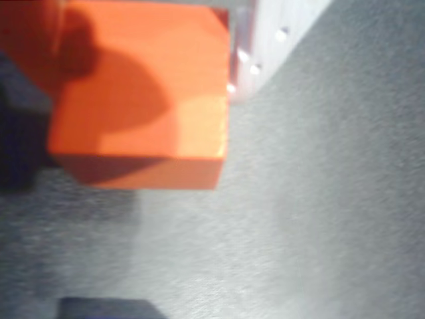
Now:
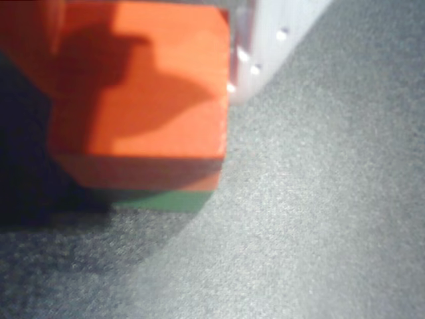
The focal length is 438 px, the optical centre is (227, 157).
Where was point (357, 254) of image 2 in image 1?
[308, 147]
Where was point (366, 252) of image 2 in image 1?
[314, 145]
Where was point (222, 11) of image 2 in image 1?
moved
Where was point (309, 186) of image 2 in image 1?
[267, 99]
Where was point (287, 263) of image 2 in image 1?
[255, 158]
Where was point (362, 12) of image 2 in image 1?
out of view
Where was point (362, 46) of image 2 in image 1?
out of view
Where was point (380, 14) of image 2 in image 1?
out of view
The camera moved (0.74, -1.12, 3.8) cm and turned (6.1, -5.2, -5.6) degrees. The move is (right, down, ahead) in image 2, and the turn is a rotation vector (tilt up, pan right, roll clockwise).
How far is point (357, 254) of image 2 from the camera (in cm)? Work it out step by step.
In image 1: (308, 147)
Lens distortion: small
Without the rotation = (308, 147) rotated by (-6.1, 5.2, 5.6) degrees = (349, 204)
Disparity in y = 204 - 254 = -50 px
Pixels from centre = 204 - 157 = 47 px
Depth = (focal length * move down - pixels from centre * move ahead) / disparity = (438 * (-1.12) - 47 * 3.8) / (-50) = (-490.56 - 178.6) / (-50) = -669.16 / (-50) = 13.4 cm
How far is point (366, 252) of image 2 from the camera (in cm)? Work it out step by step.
In image 1: (314, 145)
Lens distortion: small
Without the rotation = (314, 145) rotated by (-6.1, 5.2, 5.6) degrees = (355, 203)
Disparity in y = 203 - 252 = -49 px
Pixels from centre = 203 - 157 = 46 px
Depth = (focal length * move down - pixels from centre * move ahead) / disparity = (438 * (-1.12) - 46 * 3.8) / (-49) = (-490.56 - 174.8) / (-49) = -665.36 / (-49) = 13.6 cm
